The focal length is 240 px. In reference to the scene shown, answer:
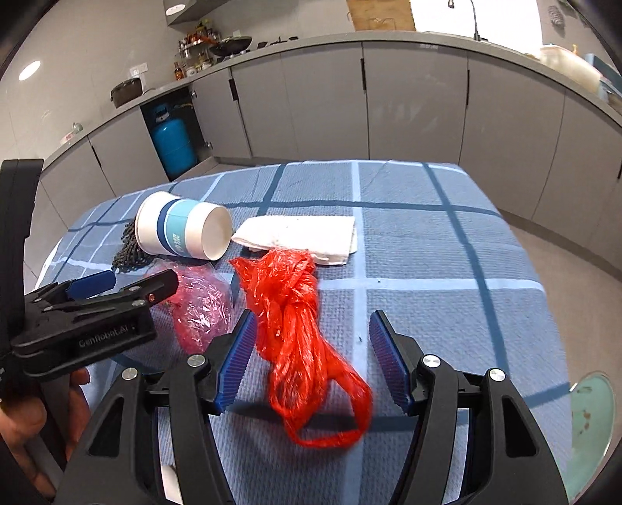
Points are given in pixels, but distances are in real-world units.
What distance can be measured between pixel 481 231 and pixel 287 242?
0.656 feet

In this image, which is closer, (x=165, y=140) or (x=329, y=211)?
(x=329, y=211)

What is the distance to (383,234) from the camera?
221mm

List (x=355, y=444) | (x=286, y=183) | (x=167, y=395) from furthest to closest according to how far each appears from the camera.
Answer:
(x=286, y=183), (x=355, y=444), (x=167, y=395)

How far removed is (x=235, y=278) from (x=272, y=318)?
3.30 inches

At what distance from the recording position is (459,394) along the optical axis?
0.195 ft

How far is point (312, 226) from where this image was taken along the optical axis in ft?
0.704

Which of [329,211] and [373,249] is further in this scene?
[329,211]

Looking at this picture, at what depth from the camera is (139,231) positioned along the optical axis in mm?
197

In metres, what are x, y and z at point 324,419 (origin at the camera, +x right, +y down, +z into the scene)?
(0.007, 0.100, 0.121)

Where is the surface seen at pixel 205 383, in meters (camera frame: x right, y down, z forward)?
(-0.035, 0.043, 0.066)

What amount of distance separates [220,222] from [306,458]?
20.4 centimetres

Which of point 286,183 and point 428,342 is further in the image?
point 286,183

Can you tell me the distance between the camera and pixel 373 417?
0.117 meters

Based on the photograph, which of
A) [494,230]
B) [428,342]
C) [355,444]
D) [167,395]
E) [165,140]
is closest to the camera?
[167,395]

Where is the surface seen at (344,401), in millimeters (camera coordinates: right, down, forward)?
(20, 90, 127)

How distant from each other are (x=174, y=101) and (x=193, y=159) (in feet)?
1.782

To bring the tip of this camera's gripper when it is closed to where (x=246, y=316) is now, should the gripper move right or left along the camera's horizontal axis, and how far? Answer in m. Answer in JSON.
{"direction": "left", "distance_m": 0.032}

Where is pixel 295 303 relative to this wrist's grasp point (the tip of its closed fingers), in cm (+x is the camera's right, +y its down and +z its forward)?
(-1.1, -0.5, 2.2)

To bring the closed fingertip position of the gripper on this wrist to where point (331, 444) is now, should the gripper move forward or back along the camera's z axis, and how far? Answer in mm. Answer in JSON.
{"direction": "back", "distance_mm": 27}

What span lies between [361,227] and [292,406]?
173 millimetres

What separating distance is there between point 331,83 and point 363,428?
3.888 feet

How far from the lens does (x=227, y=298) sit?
0.174m

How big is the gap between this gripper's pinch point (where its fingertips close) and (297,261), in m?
0.048

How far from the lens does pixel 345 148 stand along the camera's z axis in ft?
3.663

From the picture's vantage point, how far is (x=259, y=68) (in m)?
0.987

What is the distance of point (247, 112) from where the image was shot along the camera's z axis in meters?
1.253
